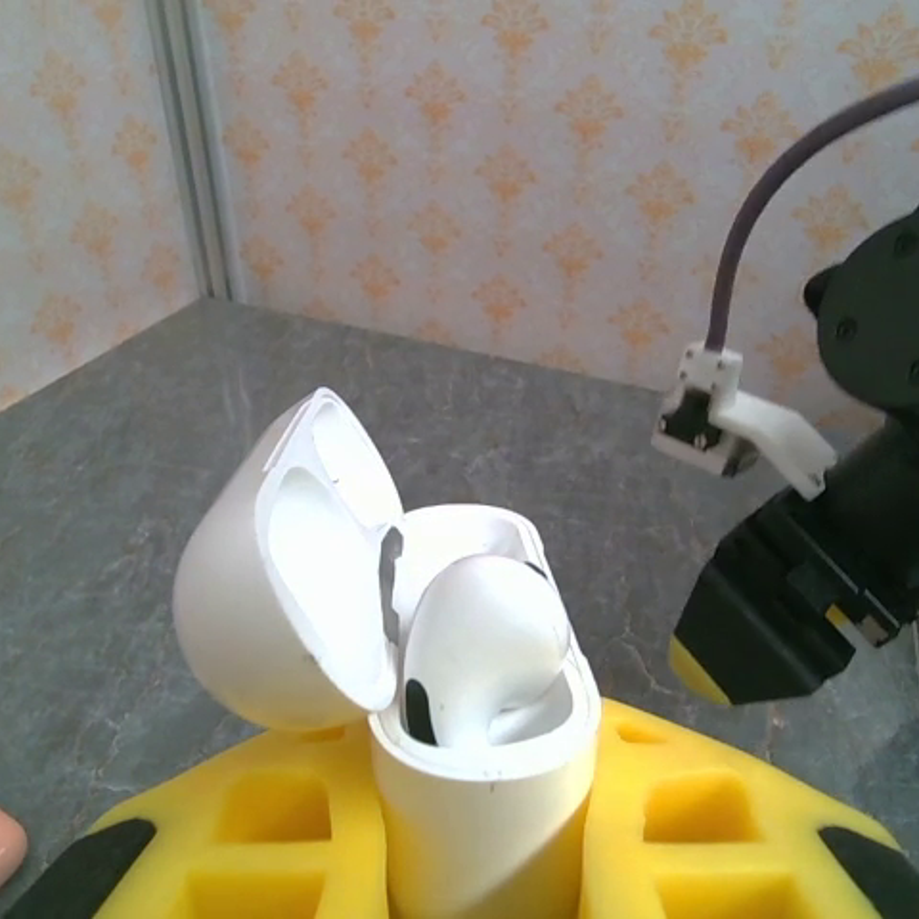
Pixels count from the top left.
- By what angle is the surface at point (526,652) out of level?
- 64°
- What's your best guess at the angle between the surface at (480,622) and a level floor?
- 42°
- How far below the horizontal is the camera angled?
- 35°
